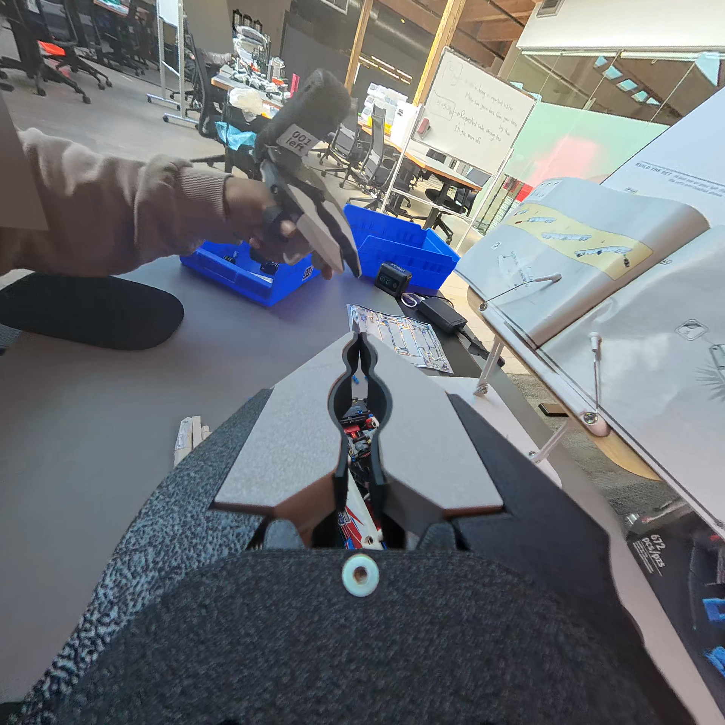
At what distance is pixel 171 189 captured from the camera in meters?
0.337

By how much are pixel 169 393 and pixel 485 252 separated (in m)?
0.479

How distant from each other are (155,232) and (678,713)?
0.469 metres

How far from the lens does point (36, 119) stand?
2.505 m

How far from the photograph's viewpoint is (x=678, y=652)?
325 millimetres

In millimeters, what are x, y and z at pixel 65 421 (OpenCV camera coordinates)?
(-287, 57, 294)

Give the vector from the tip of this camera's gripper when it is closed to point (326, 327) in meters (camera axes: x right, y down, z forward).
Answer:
(-0.066, -0.050, 0.401)

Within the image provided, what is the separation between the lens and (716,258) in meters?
0.280

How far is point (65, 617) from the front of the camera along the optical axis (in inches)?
8.05

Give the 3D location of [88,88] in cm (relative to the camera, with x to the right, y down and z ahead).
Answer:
(-322.0, -322.9, 358.0)

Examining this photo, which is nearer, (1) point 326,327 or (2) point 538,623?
(2) point 538,623

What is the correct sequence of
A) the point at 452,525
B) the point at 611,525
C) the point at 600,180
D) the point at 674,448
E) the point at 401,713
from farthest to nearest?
1. the point at 611,525
2. the point at 600,180
3. the point at 674,448
4. the point at 452,525
5. the point at 401,713

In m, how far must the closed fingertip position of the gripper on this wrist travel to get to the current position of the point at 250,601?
0.119

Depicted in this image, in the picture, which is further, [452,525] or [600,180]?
[600,180]

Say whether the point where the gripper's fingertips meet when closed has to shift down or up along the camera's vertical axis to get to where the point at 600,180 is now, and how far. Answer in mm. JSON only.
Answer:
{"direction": "up", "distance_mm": 220}

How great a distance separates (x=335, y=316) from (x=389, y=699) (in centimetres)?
57.0

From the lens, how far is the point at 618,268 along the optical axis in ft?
1.055

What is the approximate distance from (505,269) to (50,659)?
1.839ft

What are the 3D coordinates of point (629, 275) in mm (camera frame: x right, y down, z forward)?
(280, -92, 320)

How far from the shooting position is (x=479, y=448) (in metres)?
0.077

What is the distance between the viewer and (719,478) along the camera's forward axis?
0.796ft

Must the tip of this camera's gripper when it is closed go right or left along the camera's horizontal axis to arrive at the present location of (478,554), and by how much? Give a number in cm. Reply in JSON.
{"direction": "right", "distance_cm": 2.1}

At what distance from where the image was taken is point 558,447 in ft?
1.702

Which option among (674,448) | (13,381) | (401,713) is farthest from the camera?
(13,381)

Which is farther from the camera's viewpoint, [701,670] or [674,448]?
[701,670]

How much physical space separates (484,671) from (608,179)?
0.530m

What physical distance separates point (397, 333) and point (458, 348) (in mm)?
147
